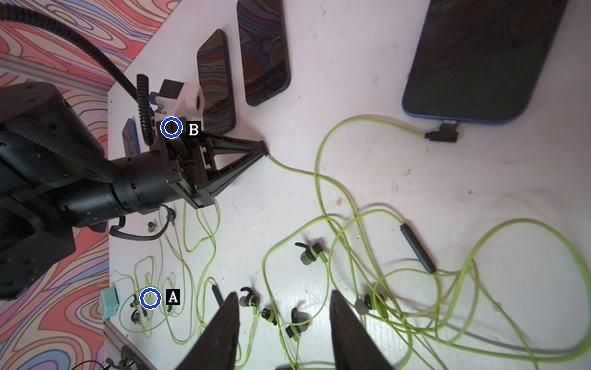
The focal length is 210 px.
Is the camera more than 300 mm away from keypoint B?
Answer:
Nope.
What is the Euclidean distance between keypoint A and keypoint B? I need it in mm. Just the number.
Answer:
444
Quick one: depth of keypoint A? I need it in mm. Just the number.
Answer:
474
